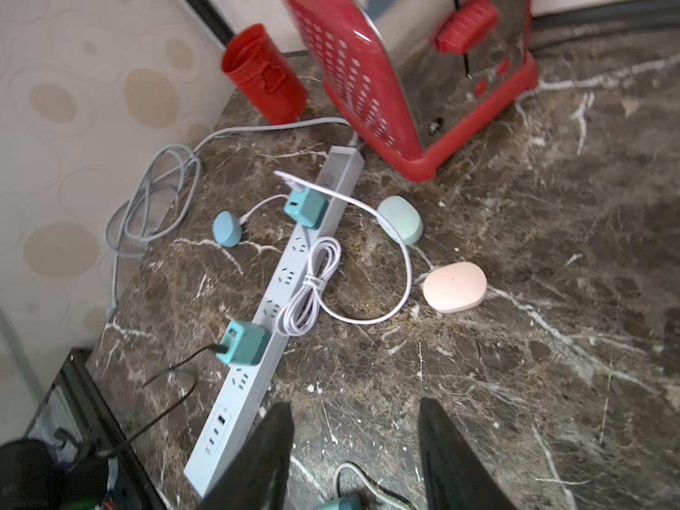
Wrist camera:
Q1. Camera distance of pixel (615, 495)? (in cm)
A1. Around 19.3 centimeters.

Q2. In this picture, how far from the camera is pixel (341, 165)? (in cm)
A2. About 38.6 centimeters.

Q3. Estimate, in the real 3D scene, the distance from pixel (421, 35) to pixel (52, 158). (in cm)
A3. Close to 66.2 centimeters.

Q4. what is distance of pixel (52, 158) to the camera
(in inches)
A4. The camera is 21.2 inches from pixel (52, 158).

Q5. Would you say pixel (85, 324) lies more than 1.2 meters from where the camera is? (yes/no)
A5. no

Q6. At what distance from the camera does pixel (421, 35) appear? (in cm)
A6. Around 22.7 centimeters.

